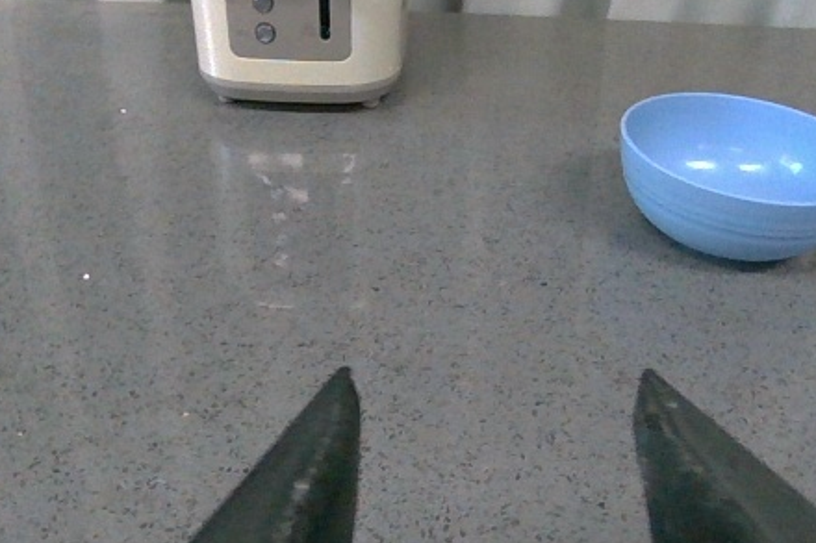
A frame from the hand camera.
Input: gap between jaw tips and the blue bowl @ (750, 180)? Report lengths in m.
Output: The blue bowl @ (750, 180) is 0.390 meters away.
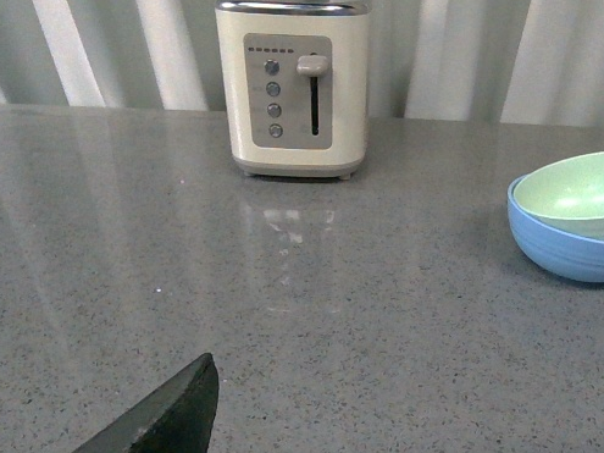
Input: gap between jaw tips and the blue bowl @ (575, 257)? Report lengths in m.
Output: The blue bowl @ (575, 257) is 0.297 meters away.
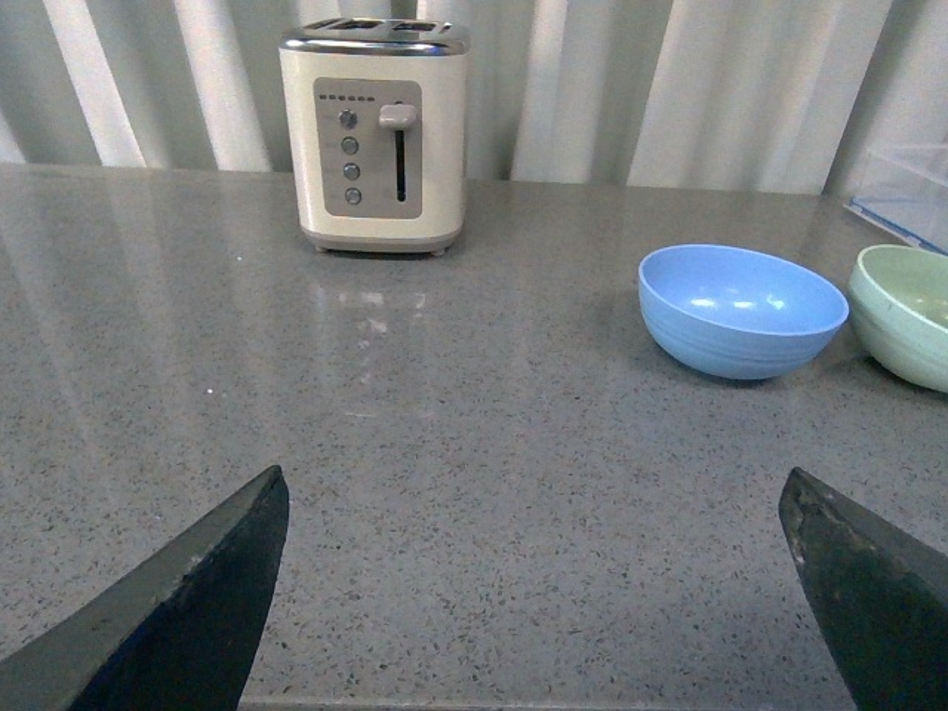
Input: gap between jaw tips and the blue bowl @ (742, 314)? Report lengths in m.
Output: The blue bowl @ (742, 314) is 0.392 meters away.
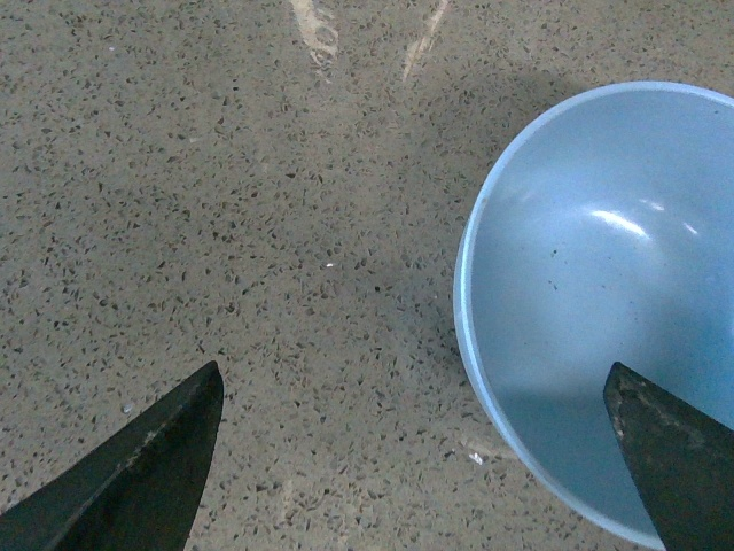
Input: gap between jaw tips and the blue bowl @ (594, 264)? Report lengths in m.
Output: The blue bowl @ (594, 264) is 0.122 meters away.
